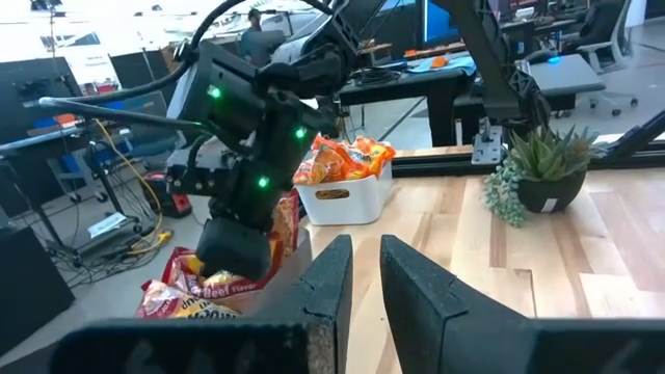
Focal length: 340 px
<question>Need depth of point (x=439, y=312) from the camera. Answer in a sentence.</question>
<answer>Measured from the camera, point (x=439, y=312) is 6.0 centimeters away.</answer>
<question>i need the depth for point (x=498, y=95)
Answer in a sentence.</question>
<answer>The z-distance from the camera to point (x=498, y=95) is 52.8 centimeters.</answer>
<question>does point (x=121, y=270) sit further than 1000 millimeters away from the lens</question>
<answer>Yes</answer>
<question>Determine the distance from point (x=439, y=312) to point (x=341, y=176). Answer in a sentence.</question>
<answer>Measured point to point, point (x=439, y=312) and point (x=341, y=176) are 46.6 centimeters apart.</answer>
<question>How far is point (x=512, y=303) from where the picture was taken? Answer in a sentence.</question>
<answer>Point (x=512, y=303) appears at a camera distance of 33.6 centimeters.</answer>
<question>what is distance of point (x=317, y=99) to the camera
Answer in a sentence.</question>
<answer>From the viewpoint of this photo, point (x=317, y=99) is 33.7 centimeters away.</answer>
